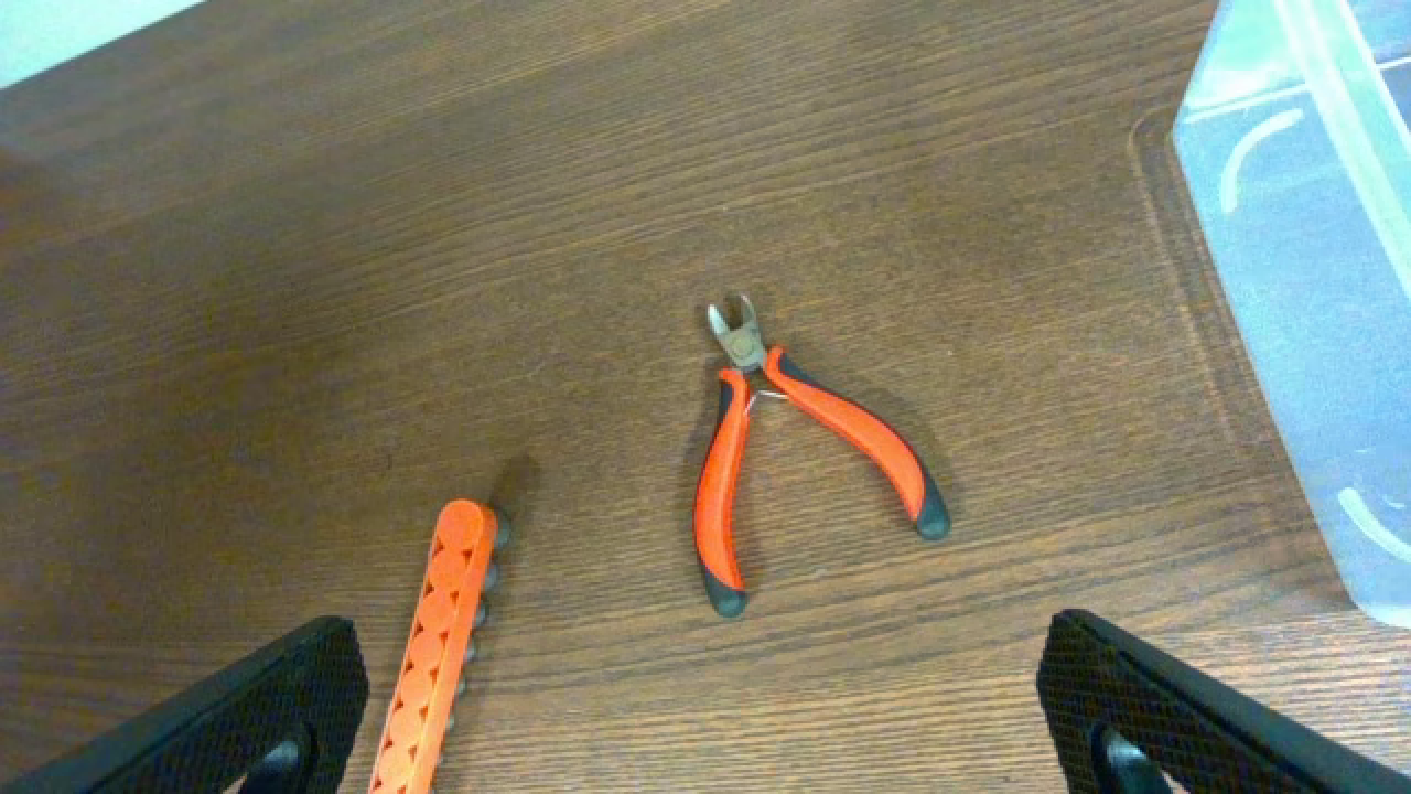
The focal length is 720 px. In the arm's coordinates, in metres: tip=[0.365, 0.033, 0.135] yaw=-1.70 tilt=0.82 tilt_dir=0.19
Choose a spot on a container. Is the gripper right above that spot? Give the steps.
Container: pixel (1290, 120)
Going straight down, the gripper lands at: (846, 641)
Error right in the picture ≈ 0.113 m
Error up in the picture ≈ 0.111 m
Picture right, in the arm's axes = (cos(yaw), sin(yaw)) = (cos(-1.70), sin(-1.70)) = (-0.129, -0.992)
Picture up, in the arm's axes = (-sin(yaw), cos(yaw)) = (0.992, -0.129)
Move = error right × picture right + error up × picture up = 0.113 × (-0.129, -0.992) + 0.111 × (0.992, -0.129) = (0.096, -0.126) m
Goal = tip + move = (0.365, 0.033) + (0.096, -0.126) = (0.461, -0.093) m
Length of the move = √(0.096² + (-0.126)²) = 0.158 m
Lined up (within 0.02 m)? 0.158 ≥ 0.02, so no
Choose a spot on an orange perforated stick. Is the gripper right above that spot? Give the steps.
Orange perforated stick: pixel (464, 574)
Going straight down, the gripper lands at: (846, 641)
Error right in the picture ≈ -0.128 m
Error up in the picture ≈ 0.021 m
Picture right, in the arm's axes = (cos(yaw), sin(yaw)) = (cos(-1.70), sin(-1.70)) = (-0.129, -0.992)
Picture up, in the arm's axes = (-sin(yaw), cos(yaw)) = (0.992, -0.129)
Move = error right × picture right + error up × picture up = -0.128 × (-0.129, -0.992) + 0.021 × (0.992, -0.129) = (0.037, 0.124) m
Goal = tip + move = (0.365, 0.033) + (0.037, 0.124) = (0.402, 0.157) m
Length of the move = √(0.037² + 0.124²) = 0.129 m
Lined up (within 0.02 m)? 0.129 ≥ 0.02, so no
